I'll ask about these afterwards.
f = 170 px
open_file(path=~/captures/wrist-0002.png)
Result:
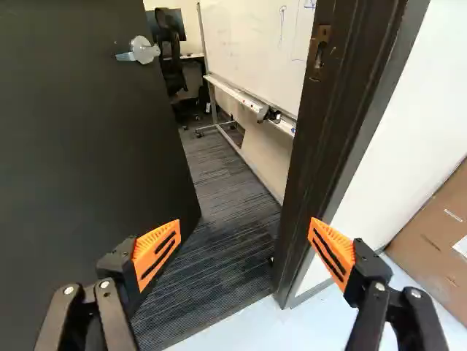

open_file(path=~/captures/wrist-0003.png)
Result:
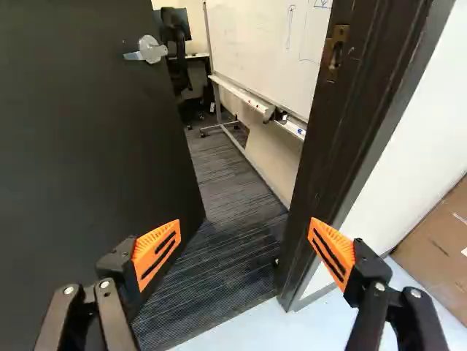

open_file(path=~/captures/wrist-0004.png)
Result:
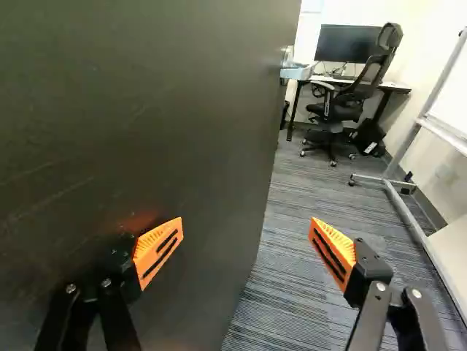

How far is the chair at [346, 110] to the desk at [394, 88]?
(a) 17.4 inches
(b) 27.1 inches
(b)

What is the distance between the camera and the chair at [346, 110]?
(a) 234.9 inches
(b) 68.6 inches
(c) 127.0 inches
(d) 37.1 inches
(b)

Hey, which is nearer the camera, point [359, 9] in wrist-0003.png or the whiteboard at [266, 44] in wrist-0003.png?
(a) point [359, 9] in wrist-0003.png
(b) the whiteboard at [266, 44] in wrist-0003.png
(a)

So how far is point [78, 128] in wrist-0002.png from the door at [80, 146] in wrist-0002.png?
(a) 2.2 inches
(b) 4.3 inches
(a)

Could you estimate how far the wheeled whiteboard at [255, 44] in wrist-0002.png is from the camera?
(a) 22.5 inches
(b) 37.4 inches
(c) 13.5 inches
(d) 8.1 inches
(b)

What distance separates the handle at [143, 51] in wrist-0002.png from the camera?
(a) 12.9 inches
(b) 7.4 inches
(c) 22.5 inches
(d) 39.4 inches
(c)

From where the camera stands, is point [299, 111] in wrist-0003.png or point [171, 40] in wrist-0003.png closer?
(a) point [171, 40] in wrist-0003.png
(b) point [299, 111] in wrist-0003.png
(b)

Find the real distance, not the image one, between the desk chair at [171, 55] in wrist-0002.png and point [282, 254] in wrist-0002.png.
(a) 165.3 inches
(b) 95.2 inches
(b)

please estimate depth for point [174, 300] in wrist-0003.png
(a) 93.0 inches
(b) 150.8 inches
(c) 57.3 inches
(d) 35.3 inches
(d)

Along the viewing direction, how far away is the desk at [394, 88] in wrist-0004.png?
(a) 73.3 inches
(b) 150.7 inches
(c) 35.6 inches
(a)

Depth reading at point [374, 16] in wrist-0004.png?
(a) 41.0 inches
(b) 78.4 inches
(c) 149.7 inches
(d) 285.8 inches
(b)

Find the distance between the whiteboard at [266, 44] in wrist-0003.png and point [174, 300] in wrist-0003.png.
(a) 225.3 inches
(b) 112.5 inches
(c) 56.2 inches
(c)

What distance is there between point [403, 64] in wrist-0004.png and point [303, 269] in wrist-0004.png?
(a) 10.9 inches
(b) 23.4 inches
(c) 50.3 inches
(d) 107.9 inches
(d)

